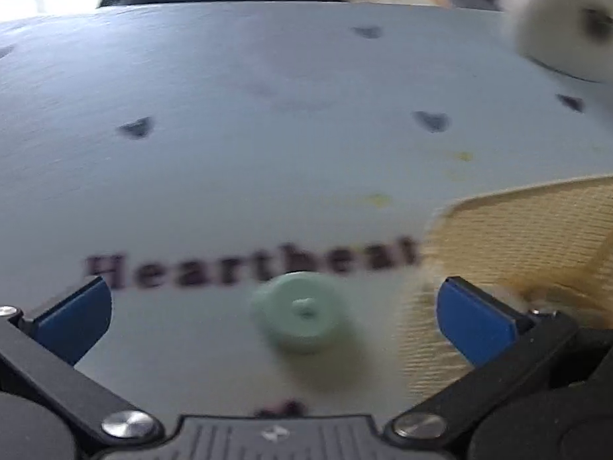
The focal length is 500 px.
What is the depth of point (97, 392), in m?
0.068
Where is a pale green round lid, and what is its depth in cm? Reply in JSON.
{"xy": [299, 308], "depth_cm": 27.2}
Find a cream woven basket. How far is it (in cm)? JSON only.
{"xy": [578, 245], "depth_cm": 27.4}
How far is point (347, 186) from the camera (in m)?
0.358
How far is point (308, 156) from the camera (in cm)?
37.8
